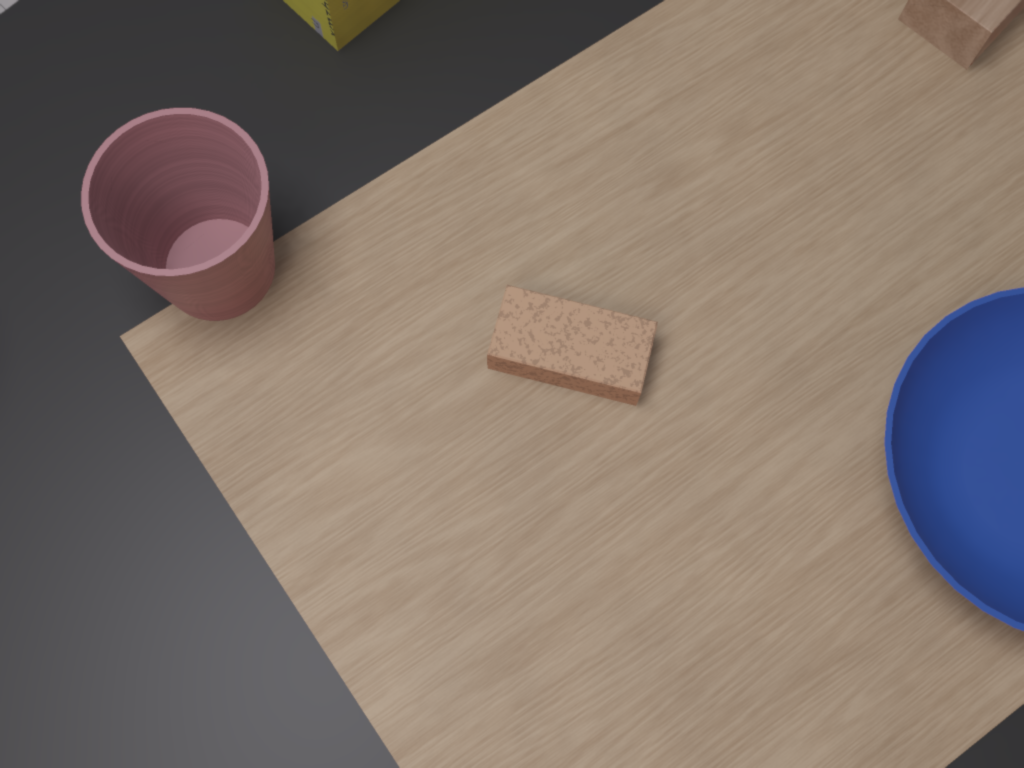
1. Tell me the distance from the viewpoint to the point at (371,618). A rough figure will do.
~547 millimetres
2. Tell me the distance from the viewpoint to the point at (611,650). A rough figure will do.
~544 millimetres
3. Tell me the distance from the viewpoint to the point at (479,672). A rough figure will do.
~540 millimetres
4. Tell me the distance from the viewpoint to the cup at (185,210). A rough figure will do.
~588 millimetres
5. Tell me the distance from the viewpoint to the box at (571,345). A rough figure will do.
~564 millimetres
6. Tell me the distance from the viewpoint to the point at (34,316). A rough figure will do.
~591 millimetres
7. Next, the distance between the cup at (185,210) and the box at (571,345). A rough figure will do.
~201 millimetres
8. How long would a straight line from the point at (973,488) to the point at (371,618) be? A rough figure will do.
~287 millimetres
